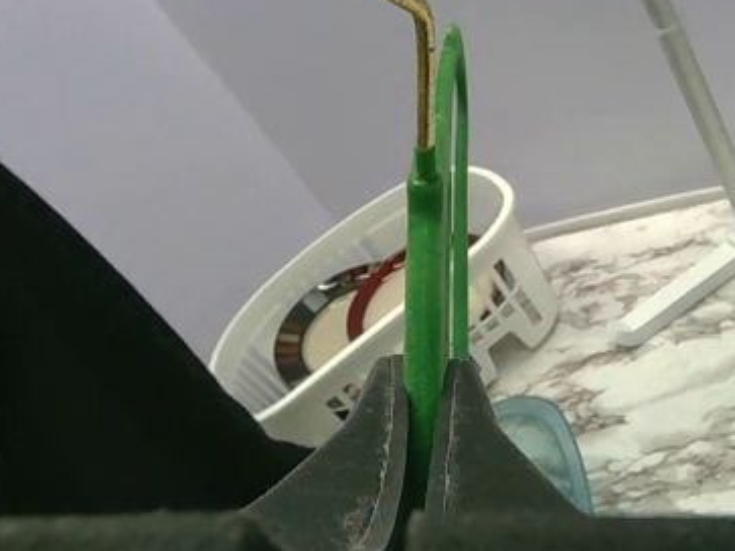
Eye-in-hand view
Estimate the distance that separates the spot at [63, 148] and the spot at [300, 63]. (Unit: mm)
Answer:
322 mm.
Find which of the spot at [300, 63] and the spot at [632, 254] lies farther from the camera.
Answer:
The spot at [300, 63].
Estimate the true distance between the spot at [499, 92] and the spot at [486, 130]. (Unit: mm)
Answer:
64 mm.
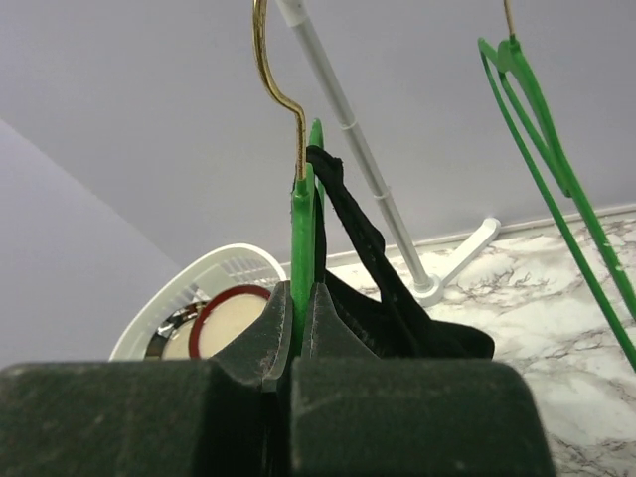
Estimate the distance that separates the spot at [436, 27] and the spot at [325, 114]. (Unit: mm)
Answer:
209 mm.
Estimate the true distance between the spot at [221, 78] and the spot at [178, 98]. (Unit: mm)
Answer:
97 mm.
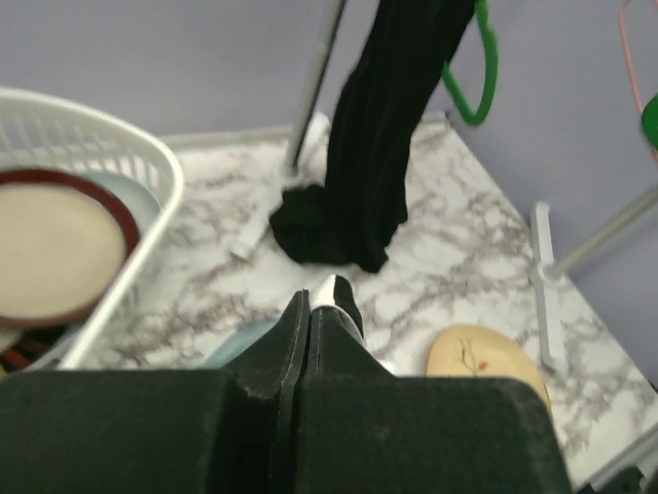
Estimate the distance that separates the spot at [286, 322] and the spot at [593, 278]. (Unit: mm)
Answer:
864 mm.
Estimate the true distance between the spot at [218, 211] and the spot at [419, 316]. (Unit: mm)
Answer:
358 mm.
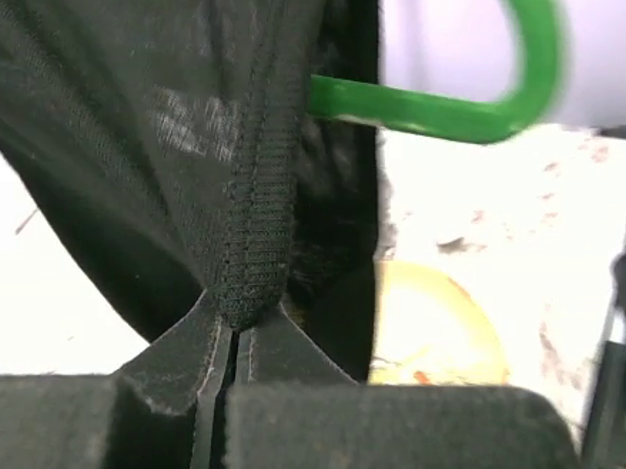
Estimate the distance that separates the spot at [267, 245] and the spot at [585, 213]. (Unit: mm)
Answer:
540 mm.
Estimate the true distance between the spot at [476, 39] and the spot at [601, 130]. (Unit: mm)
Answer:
174 mm.
